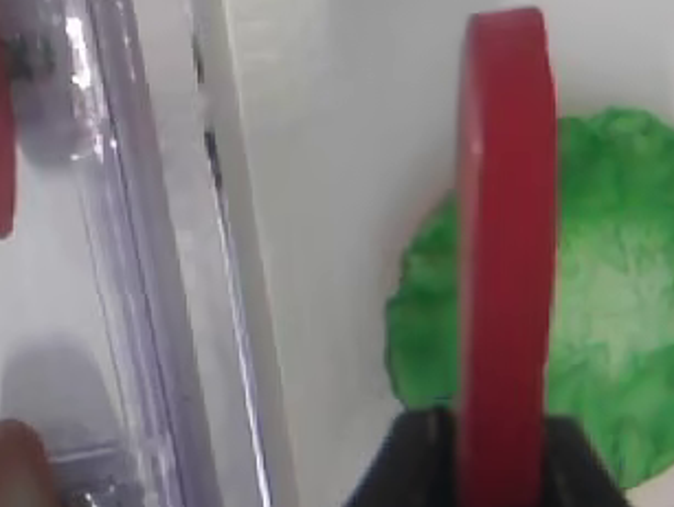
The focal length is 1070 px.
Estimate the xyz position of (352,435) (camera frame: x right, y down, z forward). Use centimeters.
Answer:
(0.5, 5.5, 33.0)

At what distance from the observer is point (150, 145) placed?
298 millimetres

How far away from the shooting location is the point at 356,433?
0.330m

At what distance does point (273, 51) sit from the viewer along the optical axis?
0.979 feet

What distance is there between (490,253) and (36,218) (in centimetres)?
22.5

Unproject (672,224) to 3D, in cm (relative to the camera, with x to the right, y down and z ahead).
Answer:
(9.8, -0.8, 30.4)

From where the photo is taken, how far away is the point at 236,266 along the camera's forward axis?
1.015ft

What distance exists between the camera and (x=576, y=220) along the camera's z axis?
0.300 meters

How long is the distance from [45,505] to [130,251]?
0.069 metres

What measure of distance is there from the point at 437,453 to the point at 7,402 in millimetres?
231

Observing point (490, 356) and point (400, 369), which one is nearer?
point (490, 356)

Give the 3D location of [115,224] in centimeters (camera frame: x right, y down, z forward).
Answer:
(-5.9, -0.8, 30.4)

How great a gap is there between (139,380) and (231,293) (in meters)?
0.036

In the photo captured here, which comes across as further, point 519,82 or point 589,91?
point 589,91

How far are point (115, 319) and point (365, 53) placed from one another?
0.101 meters

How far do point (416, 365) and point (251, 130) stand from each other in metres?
0.080

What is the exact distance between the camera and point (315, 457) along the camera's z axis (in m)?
0.329

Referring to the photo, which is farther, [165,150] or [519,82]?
[165,150]

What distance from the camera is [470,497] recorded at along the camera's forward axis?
0.340ft

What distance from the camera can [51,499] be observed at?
304 mm

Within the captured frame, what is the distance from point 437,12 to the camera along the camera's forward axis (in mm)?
300
